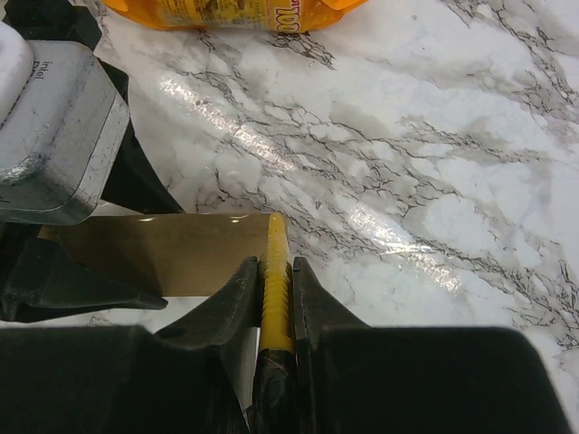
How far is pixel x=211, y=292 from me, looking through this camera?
0.22 meters.

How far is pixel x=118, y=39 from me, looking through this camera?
0.31 meters.

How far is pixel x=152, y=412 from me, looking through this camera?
0.04 meters.

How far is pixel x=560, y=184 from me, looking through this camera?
0.30 meters.

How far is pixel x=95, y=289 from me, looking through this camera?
0.16 meters.

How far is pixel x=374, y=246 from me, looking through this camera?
0.31 meters.

